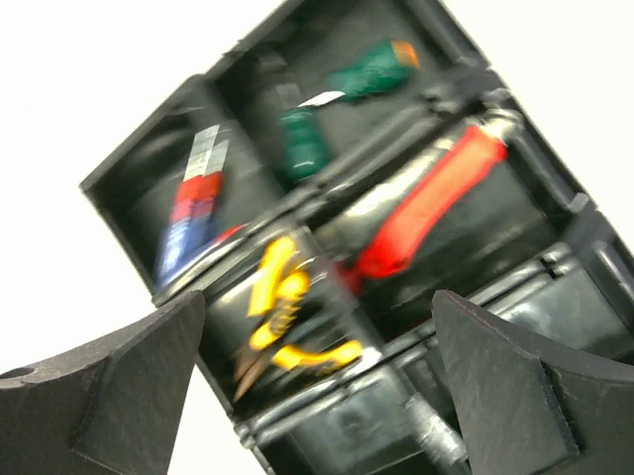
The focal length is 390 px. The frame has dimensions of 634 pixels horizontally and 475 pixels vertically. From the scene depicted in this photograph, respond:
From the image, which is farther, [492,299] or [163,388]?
[492,299]

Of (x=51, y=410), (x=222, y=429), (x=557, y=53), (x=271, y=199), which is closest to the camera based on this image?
(x=51, y=410)

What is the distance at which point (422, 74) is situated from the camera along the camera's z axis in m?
0.311

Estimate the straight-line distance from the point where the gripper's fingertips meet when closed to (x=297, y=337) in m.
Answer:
0.178

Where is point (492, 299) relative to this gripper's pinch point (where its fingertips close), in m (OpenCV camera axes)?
(0.110, 0.014, 0.097)

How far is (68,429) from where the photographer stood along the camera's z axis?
6.9 cm

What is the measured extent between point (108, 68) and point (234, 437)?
393mm

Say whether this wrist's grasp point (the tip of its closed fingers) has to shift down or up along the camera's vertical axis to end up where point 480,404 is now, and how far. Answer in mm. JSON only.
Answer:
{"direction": "down", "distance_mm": 21}

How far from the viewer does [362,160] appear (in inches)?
10.11

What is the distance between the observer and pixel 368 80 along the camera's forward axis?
0.971 feet

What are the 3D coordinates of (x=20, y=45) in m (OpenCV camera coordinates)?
(-0.319, -0.207, 0.408)

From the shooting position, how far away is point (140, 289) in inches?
15.90

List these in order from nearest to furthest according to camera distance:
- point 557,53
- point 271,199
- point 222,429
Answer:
point 271,199 < point 557,53 < point 222,429

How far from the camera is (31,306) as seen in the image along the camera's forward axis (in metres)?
0.443

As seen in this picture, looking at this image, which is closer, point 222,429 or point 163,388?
point 163,388

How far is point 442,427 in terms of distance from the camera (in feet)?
0.839

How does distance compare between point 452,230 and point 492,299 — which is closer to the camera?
point 492,299

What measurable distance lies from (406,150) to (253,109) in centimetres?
15.6

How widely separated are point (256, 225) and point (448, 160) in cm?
14.1

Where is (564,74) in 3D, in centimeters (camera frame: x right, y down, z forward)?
(18.2, -12.5, 29.0)

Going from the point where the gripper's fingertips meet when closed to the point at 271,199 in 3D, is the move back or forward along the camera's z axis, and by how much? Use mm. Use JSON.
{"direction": "forward", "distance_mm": 121}

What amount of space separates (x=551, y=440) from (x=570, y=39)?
318mm

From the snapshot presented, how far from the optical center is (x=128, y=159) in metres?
0.308

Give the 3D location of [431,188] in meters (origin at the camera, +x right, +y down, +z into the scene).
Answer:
(0.078, -0.037, 0.278)

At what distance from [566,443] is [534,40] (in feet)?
1.035

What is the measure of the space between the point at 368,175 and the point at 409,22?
143mm

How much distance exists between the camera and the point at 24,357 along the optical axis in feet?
1.490
